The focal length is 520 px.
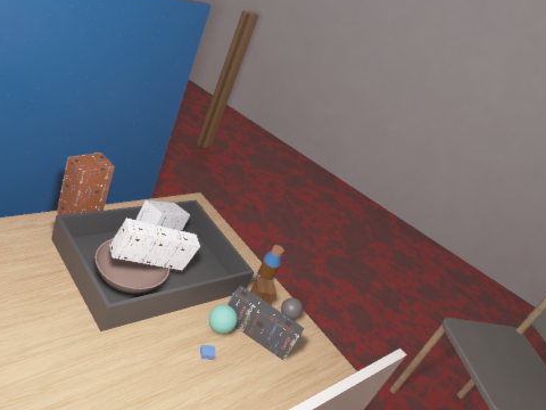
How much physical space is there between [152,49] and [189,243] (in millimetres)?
635

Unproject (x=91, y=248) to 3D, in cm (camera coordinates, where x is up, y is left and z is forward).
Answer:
(-10.9, 45.0, 128.7)

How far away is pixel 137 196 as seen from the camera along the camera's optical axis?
186.4 cm

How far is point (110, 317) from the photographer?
3.590ft

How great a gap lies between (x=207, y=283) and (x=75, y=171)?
413mm

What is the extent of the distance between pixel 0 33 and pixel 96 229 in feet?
1.691

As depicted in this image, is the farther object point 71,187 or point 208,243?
point 208,243

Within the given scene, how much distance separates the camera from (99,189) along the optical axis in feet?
4.294

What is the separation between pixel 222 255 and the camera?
1417 mm

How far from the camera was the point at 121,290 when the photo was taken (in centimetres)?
116.9

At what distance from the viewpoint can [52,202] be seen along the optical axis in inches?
64.68

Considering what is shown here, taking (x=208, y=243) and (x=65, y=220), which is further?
(x=208, y=243)

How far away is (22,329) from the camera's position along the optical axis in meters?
1.038

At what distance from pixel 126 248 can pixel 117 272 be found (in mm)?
122

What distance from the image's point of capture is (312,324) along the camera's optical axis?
1379 mm

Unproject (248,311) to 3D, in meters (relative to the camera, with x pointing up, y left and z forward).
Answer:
(-0.249, 0.058, 1.228)
